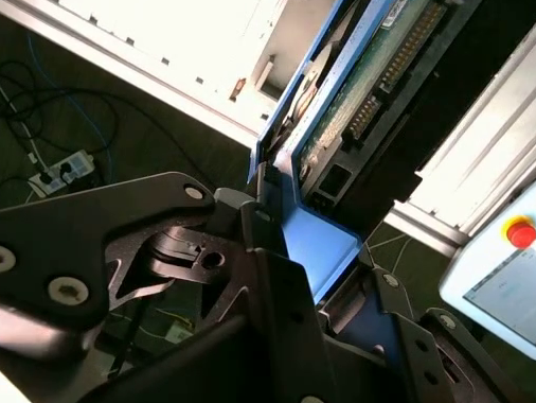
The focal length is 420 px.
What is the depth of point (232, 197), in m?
0.127
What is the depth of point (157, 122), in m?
1.316
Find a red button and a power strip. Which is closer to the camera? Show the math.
Red button: pixel (520, 234), depth ≈ 47.1 cm
Power strip: pixel (77, 165), depth ≈ 137.1 cm
Compare the depths: 47.1 < 137.1
Closer to the camera: red button
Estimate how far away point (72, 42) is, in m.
0.431
